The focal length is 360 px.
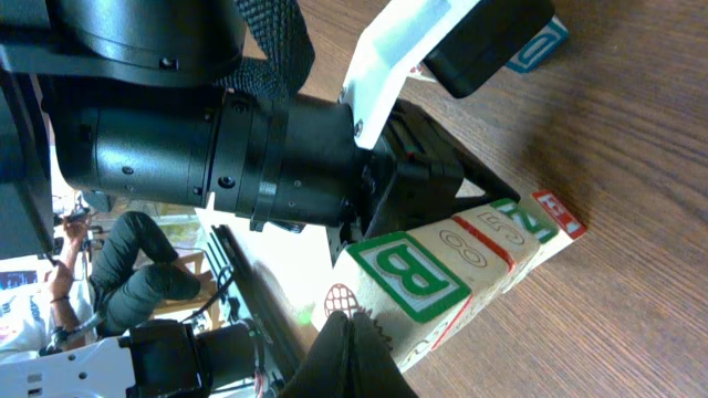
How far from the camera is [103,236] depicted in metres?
1.828

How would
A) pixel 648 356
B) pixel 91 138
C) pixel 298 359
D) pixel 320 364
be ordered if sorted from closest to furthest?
1. pixel 320 364
2. pixel 91 138
3. pixel 648 356
4. pixel 298 359

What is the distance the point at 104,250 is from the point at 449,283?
1.958m

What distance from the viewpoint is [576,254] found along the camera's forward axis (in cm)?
19.1

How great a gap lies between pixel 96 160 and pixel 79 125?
1.2 cm

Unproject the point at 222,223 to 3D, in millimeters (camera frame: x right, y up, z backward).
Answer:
(-196, -40, -550)

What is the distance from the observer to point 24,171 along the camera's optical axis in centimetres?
10.2

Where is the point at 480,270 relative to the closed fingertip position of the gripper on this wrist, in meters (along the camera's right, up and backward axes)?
(0.044, 0.011, -0.025)

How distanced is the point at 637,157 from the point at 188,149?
20.0 cm

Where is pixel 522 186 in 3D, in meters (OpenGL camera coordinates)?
(0.102, 0.007, -0.211)

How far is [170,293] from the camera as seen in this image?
55.68 inches

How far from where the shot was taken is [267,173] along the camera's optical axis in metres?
0.136

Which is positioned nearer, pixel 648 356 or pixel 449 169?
pixel 449 169

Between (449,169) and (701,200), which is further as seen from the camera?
(701,200)

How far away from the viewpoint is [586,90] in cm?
18.5

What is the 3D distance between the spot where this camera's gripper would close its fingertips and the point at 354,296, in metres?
0.009

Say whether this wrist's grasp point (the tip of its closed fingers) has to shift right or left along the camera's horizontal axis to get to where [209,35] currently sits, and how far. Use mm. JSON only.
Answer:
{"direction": "left", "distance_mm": 38}

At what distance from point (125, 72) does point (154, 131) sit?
0.105 feet

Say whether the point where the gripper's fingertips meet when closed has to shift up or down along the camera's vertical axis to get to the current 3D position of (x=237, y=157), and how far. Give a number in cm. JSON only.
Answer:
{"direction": "up", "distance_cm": 5.0}

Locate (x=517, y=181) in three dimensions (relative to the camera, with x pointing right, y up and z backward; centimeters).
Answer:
(9.9, 1.0, -21.4)

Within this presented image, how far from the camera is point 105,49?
88 millimetres

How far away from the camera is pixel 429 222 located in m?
0.137

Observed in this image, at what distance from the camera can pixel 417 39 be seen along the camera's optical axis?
116 millimetres

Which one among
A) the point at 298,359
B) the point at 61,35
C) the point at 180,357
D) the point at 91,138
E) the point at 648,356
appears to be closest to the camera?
the point at 61,35

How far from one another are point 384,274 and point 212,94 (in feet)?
0.286

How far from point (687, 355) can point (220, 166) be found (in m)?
0.216

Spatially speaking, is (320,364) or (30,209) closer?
(320,364)
